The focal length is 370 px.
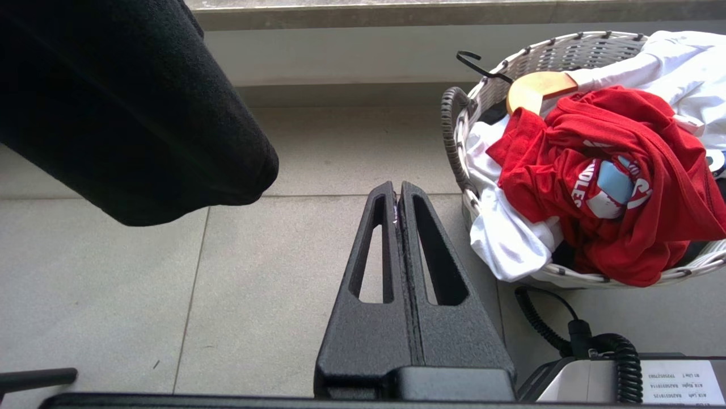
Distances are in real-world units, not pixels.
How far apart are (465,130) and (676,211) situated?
0.768 feet

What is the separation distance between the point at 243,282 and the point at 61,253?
405 millimetres

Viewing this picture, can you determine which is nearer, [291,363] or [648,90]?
[648,90]

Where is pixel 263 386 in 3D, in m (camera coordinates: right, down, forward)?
(-0.177, 0.325, 0.669)

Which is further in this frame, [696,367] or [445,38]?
[445,38]

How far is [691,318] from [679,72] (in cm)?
47.1

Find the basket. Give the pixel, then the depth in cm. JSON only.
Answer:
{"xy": [545, 51], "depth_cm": 51.6}

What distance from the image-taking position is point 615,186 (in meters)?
0.335

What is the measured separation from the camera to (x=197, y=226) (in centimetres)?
79.2

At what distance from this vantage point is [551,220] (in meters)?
0.403

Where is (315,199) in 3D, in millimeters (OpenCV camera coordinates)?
(-99, -17, 802)

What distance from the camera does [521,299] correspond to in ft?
2.121

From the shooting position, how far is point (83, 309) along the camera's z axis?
73.8 cm

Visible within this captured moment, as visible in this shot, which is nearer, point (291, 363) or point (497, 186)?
point (497, 186)

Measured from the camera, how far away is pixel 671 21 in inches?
25.92

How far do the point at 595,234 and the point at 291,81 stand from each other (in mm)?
658

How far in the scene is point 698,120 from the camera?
44.6 centimetres

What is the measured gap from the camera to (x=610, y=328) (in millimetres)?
662
